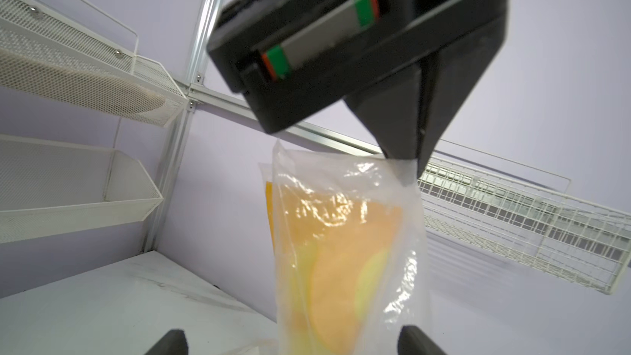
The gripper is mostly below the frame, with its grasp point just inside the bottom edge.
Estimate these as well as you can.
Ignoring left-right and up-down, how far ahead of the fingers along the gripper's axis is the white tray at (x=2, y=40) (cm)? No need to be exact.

Roughly 19 centimeters.

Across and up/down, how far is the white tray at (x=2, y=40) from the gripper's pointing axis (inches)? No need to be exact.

Go 10 inches to the left and 4 inches up.

